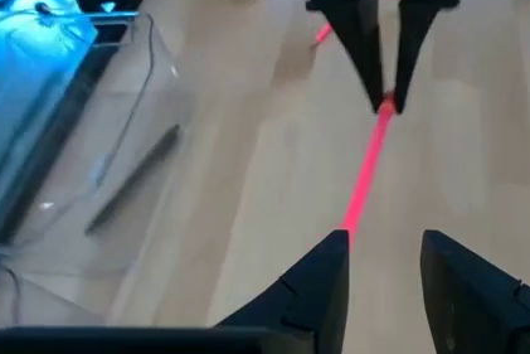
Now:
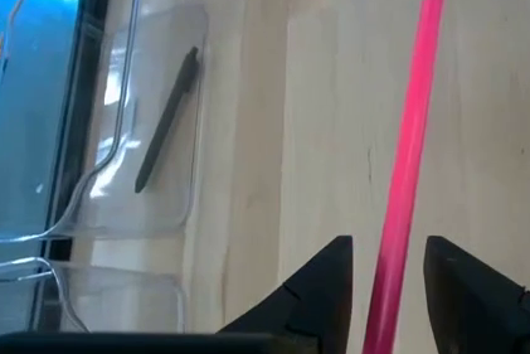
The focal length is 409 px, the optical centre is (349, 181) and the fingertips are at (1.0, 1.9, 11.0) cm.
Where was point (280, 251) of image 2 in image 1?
[212, 305]
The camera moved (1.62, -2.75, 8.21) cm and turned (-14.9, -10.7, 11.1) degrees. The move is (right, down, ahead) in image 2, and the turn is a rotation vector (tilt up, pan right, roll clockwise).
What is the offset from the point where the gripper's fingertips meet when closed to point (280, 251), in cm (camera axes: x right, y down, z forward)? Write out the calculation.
In image 1: (212, 305)
Lens distortion: small
Corrected for the turn = (212, 305) rotated by (14.9, 10.7, -11.1) degrees = (311, 208)
Parallax in y = 208 - 251 = -43 px
Pixels from centre = 208 - 181 = 27 px
Depth = (focal length * move down - pixels from centre * move ahead) / parallax = (409 * (-2.75) - 27 * 8.21) / (-43) = (-1124.75 - 221.67) / (-43) = -1346.42 / (-43) = 31.3 cm
Right of the camera = (x - centre x) * depth / focal length = (280 - 349) * 31.3 / 409 = -5.3 cm
Down from the camera = (y - centre y) * depth / focal length = (251 - 181) * 31.3 / 409 = 5.4 cm
From the fingertips = (right, down, depth) - fingertips = (-5.3, 5.4, 31.3) - (1.0, 1.9, 11.0) = (-6.3, 3.5, 20.3) cm
If I closed now, would that point be between the fingertips? no
